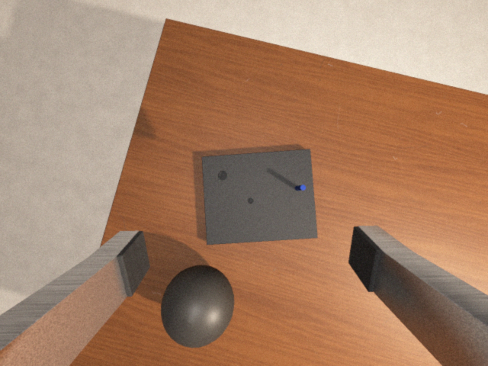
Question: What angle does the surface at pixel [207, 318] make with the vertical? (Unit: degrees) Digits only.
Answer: 66

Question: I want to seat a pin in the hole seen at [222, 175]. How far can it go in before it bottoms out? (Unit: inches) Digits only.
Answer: 0.2

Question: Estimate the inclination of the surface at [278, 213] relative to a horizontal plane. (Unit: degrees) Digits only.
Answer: 0

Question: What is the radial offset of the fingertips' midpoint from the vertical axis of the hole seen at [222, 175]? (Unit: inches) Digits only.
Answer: 2.2

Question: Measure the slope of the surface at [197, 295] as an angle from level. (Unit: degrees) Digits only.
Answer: 37

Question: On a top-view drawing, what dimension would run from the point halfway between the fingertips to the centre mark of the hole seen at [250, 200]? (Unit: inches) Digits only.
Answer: 0.8

